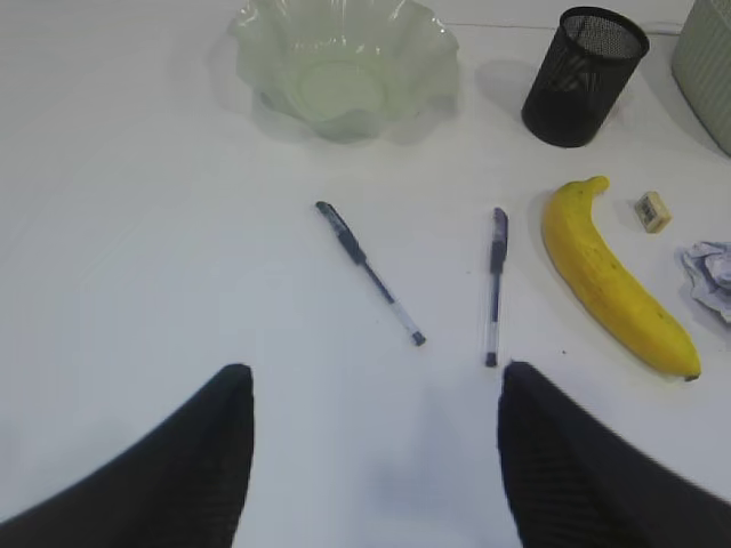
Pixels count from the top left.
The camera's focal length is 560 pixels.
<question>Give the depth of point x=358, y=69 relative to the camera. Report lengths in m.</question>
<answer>Roughly 0.599 metres.</answer>
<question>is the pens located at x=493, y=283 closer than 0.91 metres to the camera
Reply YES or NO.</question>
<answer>YES.</answer>
